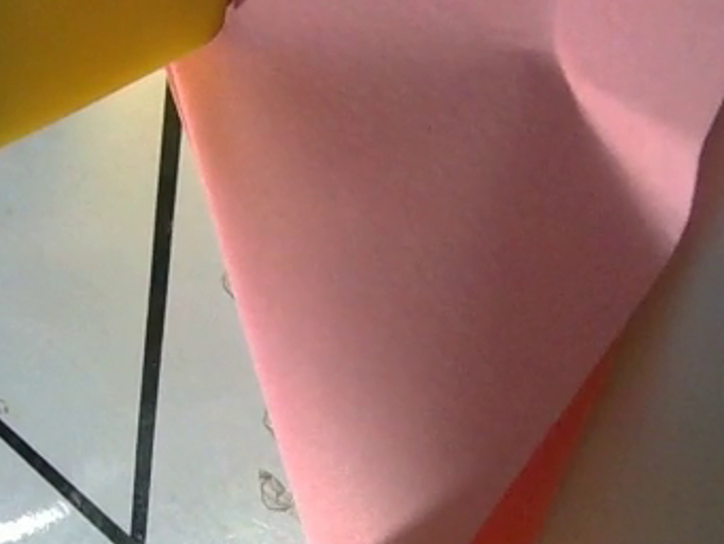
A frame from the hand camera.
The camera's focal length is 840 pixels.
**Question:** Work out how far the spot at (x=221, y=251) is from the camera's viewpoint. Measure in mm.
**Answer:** 103

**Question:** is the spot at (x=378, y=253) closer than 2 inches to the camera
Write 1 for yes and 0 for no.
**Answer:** 0

